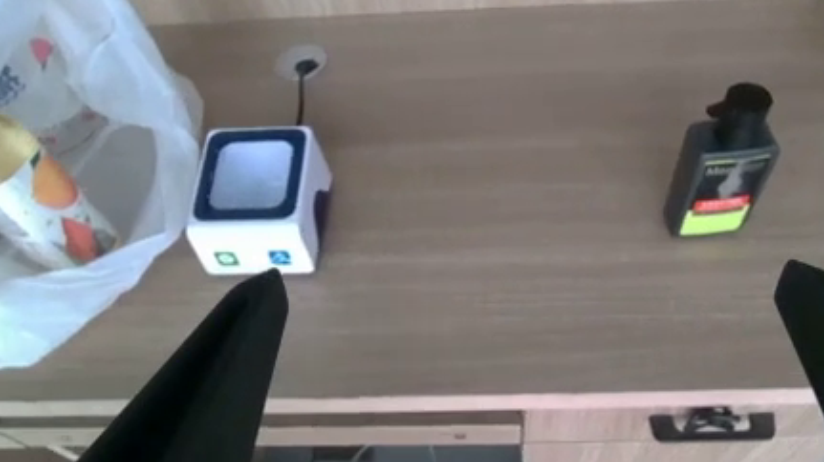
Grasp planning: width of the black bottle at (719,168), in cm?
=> Around 6.8 cm, I'd say.
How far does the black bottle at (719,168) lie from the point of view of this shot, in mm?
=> It's roughly 450 mm from the lens.
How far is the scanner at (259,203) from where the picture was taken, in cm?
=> About 49.6 cm from the camera.
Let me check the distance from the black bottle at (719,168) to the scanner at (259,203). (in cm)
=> Close to 35.2 cm.
